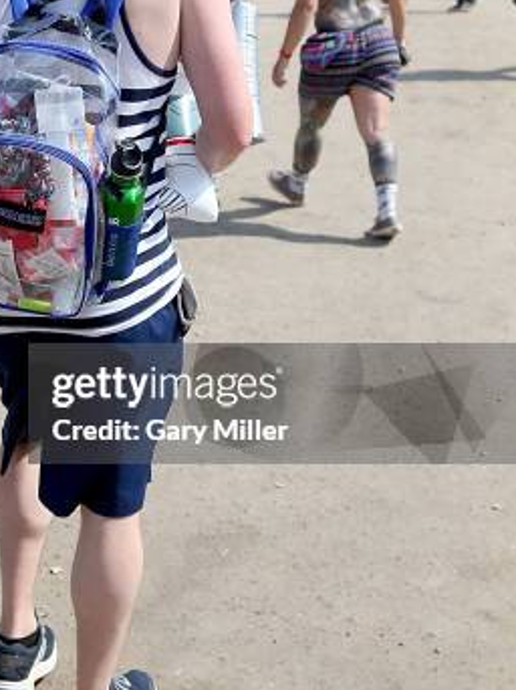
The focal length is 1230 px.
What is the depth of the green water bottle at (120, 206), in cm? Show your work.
Endpoints: (120, 142), (120, 283)
Physical size ≈ 25.1 cm
Size in pixels = 283 − 142 = 141 px
Depth = focal length × physical size ÷ size in pixels = 1230 × 25.1 ÷ 141 = 219.0 cm
